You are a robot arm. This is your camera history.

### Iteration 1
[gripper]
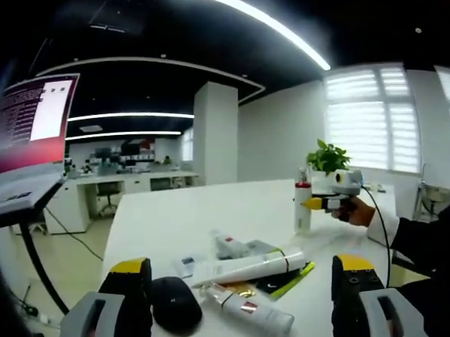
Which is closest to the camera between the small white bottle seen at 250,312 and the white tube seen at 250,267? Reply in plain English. Closer: the small white bottle
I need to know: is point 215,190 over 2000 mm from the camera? No.
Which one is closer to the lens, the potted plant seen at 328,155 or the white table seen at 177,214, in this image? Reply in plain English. Looks like the white table.
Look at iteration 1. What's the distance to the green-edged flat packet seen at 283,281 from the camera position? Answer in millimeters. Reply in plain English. It's 197 mm away.

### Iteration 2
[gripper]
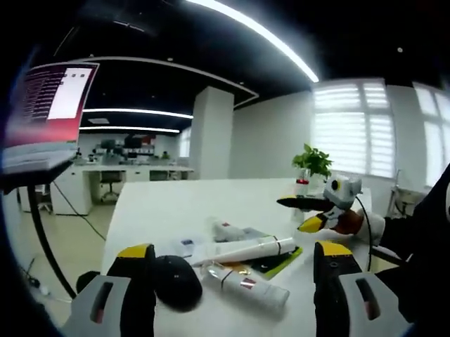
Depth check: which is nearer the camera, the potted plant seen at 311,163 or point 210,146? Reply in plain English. The potted plant seen at 311,163, it seems.

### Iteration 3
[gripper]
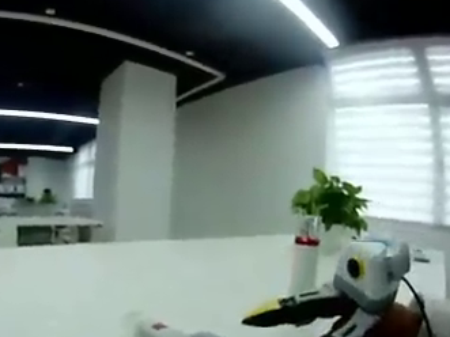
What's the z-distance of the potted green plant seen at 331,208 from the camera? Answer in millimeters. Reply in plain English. About 1143 mm from the camera.
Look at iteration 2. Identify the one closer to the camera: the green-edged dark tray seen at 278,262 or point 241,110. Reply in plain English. That's the green-edged dark tray seen at 278,262.
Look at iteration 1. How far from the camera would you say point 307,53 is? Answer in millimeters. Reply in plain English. Close to 1641 mm.

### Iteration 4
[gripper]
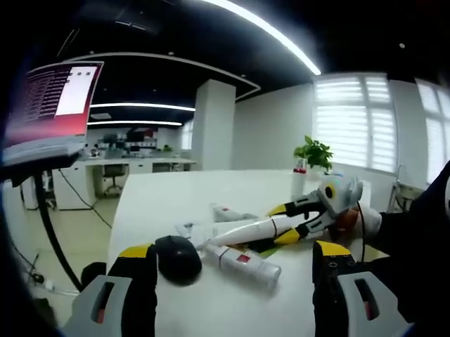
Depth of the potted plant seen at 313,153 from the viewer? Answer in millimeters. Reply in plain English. Depth: 1058 mm.
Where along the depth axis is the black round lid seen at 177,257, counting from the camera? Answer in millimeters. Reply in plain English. Looks like 162 mm.
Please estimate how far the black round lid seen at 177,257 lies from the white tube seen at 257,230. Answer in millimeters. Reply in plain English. ~148 mm
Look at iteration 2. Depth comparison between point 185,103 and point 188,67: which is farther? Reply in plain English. Point 185,103 is further away.
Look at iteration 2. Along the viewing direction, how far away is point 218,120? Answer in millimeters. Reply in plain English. 3003 mm or so.

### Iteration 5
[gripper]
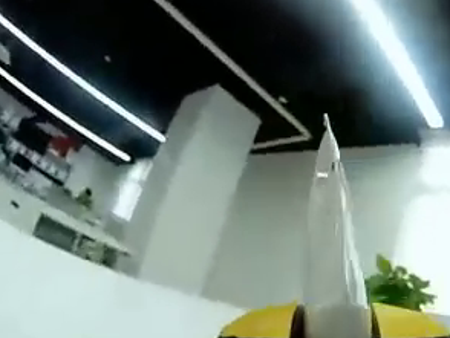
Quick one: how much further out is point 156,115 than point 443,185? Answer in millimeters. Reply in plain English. It's 2254 mm farther away.
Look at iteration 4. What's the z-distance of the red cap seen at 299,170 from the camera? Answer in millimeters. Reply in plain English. That's 434 mm.
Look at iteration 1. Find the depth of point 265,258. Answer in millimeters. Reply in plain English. Looks like 227 mm.
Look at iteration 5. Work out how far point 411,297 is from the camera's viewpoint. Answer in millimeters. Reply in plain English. Somewhere near 977 mm.
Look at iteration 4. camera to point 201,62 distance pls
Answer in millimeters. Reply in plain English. Roughly 2118 mm from the viewpoint.
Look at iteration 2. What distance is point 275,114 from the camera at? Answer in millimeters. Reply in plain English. Approximately 3036 mm.
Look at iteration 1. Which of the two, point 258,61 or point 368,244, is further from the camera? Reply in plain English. Point 258,61 lies farther out.
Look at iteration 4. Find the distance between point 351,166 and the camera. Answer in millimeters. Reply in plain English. Roughly 1880 mm from the viewpoint.
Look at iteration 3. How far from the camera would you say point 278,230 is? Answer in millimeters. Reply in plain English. About 2995 mm.
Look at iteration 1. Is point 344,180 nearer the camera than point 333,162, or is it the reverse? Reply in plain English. That would be point 344,180.
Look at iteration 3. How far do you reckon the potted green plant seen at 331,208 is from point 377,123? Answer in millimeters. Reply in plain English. Just about 1775 mm.
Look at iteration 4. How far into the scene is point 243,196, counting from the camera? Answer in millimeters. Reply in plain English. Estimated at 562 mm.
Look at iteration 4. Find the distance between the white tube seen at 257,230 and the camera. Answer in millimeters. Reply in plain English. 255 mm or so.
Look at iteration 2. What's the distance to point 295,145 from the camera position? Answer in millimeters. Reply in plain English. 2704 mm from the camera.
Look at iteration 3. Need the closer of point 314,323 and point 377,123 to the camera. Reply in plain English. Point 314,323 is closer to the camera.
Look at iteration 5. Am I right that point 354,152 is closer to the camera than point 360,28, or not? No.
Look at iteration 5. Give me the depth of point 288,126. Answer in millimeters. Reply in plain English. Its depth is about 3609 mm.
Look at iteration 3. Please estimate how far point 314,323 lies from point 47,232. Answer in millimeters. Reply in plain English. It's about 3222 mm.
